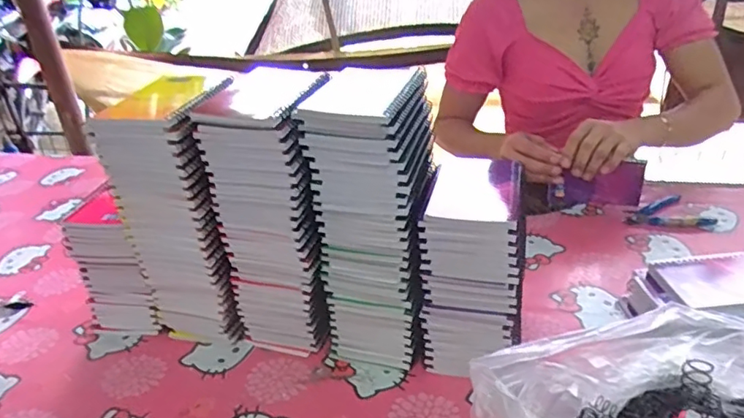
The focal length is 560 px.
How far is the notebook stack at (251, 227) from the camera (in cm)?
59.9
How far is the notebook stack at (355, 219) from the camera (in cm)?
57.6
